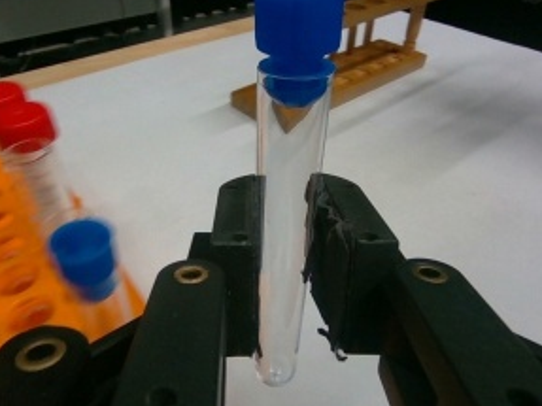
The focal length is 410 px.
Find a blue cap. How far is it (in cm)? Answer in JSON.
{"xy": [82, 248], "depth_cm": 10.5}
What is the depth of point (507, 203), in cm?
30.0
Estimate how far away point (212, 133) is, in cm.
36.4
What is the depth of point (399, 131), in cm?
37.4
